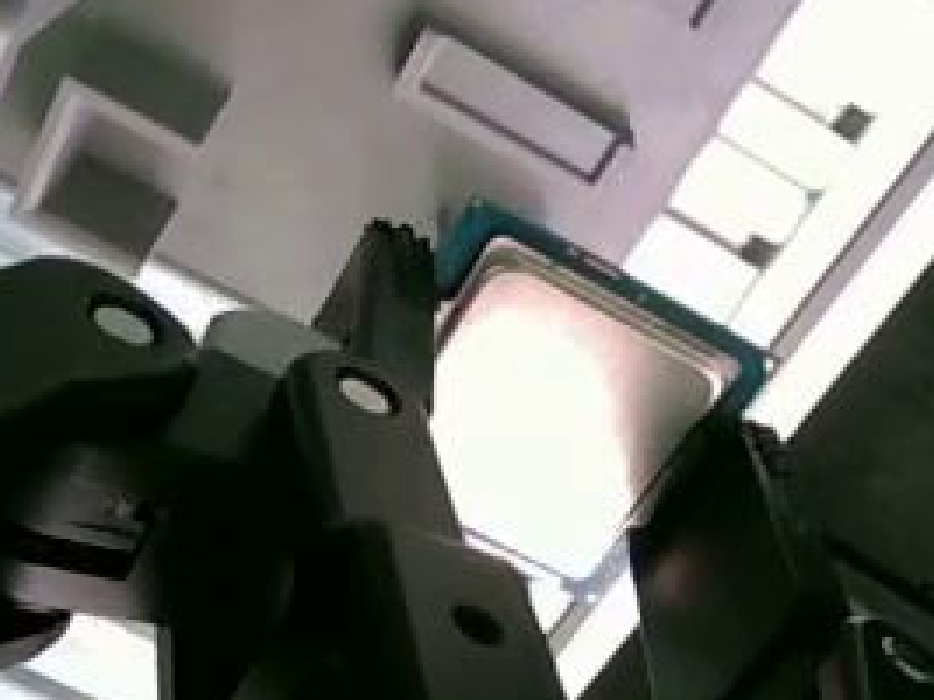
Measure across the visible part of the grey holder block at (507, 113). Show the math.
Physical size ~ 5.7 cm
Edges: (406, 57), (614, 173)
Apparent size = sqrt((614 - 406)**2 + (173 - 57)**2) = 238 px
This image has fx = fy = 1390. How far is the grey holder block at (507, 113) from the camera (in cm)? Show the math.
Depth = focal length * physical size / apparent size = 1390 * 5.7 / 238 = 33.3 cm
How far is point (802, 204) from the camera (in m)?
0.359
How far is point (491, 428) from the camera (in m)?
0.155
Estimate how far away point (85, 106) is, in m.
0.314
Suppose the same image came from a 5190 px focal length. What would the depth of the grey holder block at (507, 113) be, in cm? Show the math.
Depth = focal length * physical size / apparent size = 5190 * 5.7 / 238 = 124.3 cm
